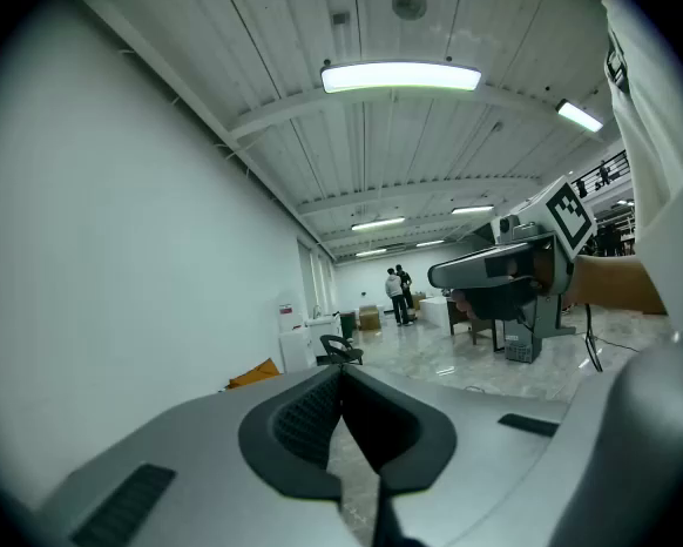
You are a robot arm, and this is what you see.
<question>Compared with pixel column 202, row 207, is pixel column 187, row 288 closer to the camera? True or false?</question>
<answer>True.</answer>
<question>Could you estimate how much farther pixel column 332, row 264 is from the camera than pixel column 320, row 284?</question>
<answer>90 centimetres.</answer>
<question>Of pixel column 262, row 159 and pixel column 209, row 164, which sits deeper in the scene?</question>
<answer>Pixel column 262, row 159.</answer>
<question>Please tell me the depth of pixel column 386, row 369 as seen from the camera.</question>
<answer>252 centimetres.</answer>
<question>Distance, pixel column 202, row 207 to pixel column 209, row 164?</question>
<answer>49 centimetres.</answer>
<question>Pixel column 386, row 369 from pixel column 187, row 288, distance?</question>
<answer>272 centimetres.</answer>
